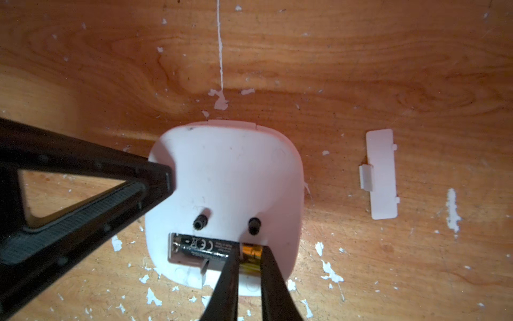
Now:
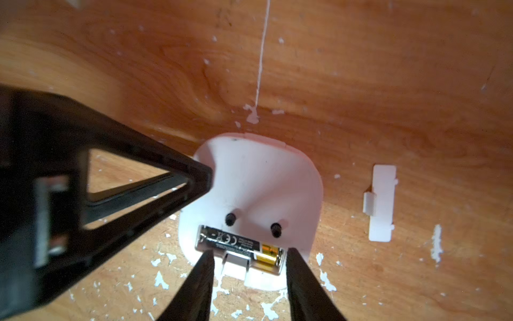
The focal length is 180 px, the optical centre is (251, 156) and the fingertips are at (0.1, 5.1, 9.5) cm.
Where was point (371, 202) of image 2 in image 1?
[368, 175]
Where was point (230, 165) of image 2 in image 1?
[192, 159]
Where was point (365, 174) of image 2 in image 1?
[358, 144]
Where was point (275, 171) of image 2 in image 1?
[244, 158]
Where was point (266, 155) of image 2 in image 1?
[230, 141]
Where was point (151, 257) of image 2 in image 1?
[138, 274]
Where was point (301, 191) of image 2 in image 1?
[277, 176]
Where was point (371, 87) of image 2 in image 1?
[350, 42]
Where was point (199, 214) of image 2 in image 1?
[167, 222]
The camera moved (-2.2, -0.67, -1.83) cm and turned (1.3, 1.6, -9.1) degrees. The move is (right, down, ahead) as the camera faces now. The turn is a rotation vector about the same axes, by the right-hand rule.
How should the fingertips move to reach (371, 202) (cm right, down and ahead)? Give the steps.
Match in image 1: (368, 175)
Lens distortion: small
Without the rotation = (368, 175) rotated by (-1.3, -1.6, 9.1) degrees = (357, 196)
Parallax in x = 357 - 371 = -14 px
Pixels from centre = 357 - 251 = 106 px
Depth = (focal length · move right - pixels from centre · move ahead) / parallax = (180 · (-2.2) - 106 · (-1.83)) / (-14) = (-396 - (-193.98)) / (-14) = -202.02 / (-14) = 14.4 cm
Right of the camera ≈ 9.6 cm
Down from the camera ≈ 3.4 cm
From the fingertips = (right, down, depth) - fingertips = (9.6, 3.4, 14.4) - (0.1, 5.1, 9.5) = (9.5, -1.7, 4.9) cm
Between the fingers? no
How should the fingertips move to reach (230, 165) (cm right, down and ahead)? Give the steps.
Match in image 1: (192, 159)
Lens distortion: small
Without the rotation = (192, 159) rotated by (-1.3, -1.6, 9.1) degrees = (186, 153)
Parallax in x = 186 - 230 = -44 px
Pixels from centre = 186 - 251 = -65 px
Depth = (focal length · move right - pixels from centre · move ahead) / parallax = (180 · (-2.2) - (-65) · (-1.83)) / (-44) = (-396 - 118.95) / (-44) = -514.95 / (-44) = 11.7 cm
Right of the camera = (x - centre x) · depth / focal length = (230 - 251) · 11.7 / 180 = -1.4 cm
Down from the camera = (y - centre y) · depth / focal length = (165 - 156) · 11.7 / 180 = 0.6 cm
From the fingertips = (right, down, depth) - fingertips = (-1.4, 0.6, 11.7) - (0.1, 5.1, 9.5) = (-1.5, -4.5, 2.2) cm
Between the fingers? no
